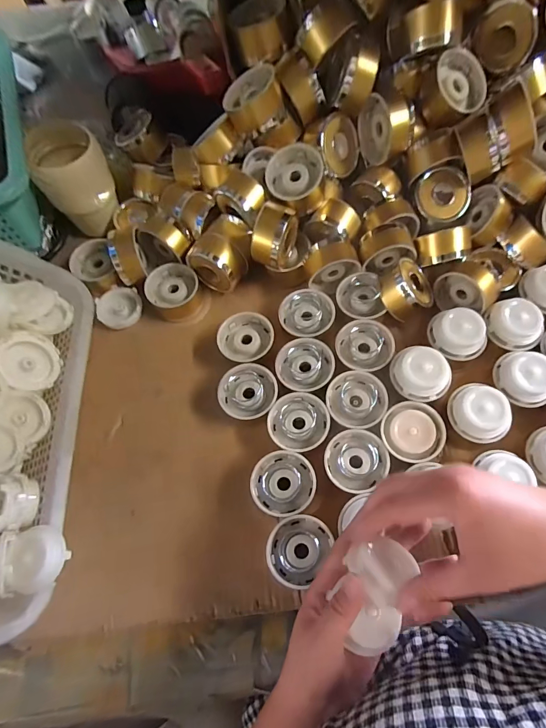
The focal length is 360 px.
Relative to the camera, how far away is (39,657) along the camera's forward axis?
0.338 metres

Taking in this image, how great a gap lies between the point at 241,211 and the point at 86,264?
0.738ft

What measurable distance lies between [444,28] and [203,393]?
0.476 m

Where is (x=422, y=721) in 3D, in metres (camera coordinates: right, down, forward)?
(0.083, 0.198, 0.162)

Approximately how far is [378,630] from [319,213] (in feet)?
1.477

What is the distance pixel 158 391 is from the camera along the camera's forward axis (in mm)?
460

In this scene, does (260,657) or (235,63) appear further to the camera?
(235,63)

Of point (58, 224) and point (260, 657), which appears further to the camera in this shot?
point (58, 224)

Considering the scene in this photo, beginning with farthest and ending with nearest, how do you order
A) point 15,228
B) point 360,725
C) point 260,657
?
point 15,228 → point 260,657 → point 360,725

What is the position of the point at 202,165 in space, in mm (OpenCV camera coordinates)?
(-86, -245, 522)

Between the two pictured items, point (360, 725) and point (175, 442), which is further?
point (175, 442)

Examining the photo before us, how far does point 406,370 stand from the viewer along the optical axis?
1.244ft

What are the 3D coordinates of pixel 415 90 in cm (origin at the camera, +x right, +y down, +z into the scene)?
(17.0, -30.9, 46.8)

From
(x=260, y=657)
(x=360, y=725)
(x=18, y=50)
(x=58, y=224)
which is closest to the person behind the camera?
(x=360, y=725)

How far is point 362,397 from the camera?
0.398m

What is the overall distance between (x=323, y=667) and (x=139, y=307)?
1.489 feet

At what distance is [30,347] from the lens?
43.0 centimetres

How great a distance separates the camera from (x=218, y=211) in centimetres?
51.1

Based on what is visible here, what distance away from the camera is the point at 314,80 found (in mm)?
467

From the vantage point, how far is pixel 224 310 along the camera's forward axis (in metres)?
0.514

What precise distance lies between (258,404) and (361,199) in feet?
0.995

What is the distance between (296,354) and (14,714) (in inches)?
18.62

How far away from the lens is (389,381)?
398mm
